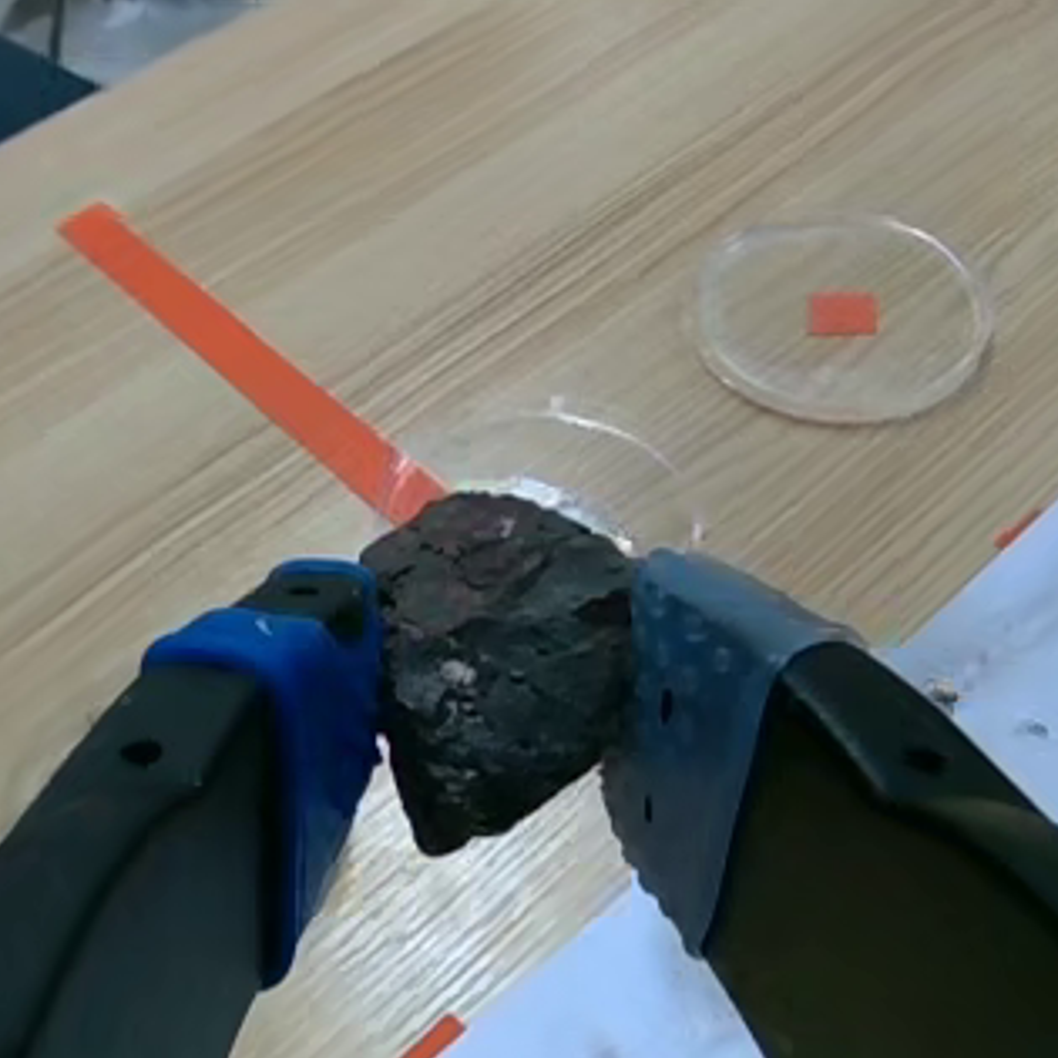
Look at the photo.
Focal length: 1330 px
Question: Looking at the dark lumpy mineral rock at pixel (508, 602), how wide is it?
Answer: The dark lumpy mineral rock at pixel (508, 602): about 2.5 cm.

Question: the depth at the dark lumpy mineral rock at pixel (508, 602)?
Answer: It's about 12.8 cm away.

